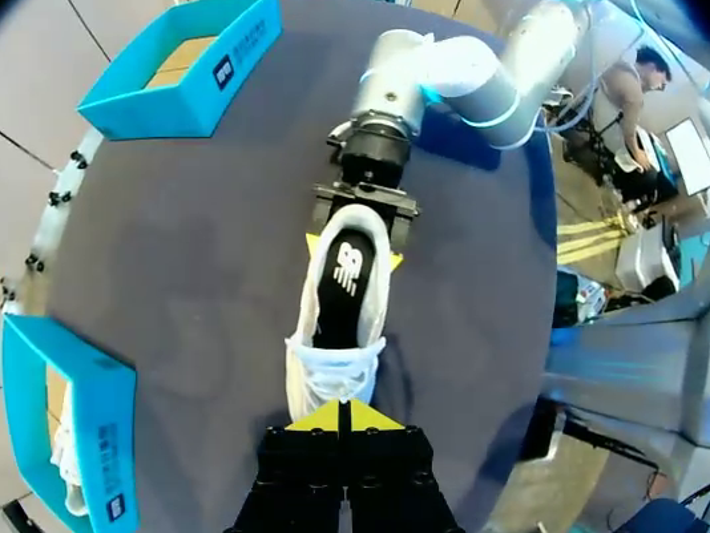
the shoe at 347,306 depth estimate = 336 mm
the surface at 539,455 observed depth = 708 mm
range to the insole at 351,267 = 340 mm
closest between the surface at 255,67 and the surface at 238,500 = the surface at 238,500
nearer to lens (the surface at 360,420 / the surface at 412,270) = the surface at 360,420
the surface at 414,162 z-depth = 424 mm
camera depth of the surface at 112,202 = 373 mm
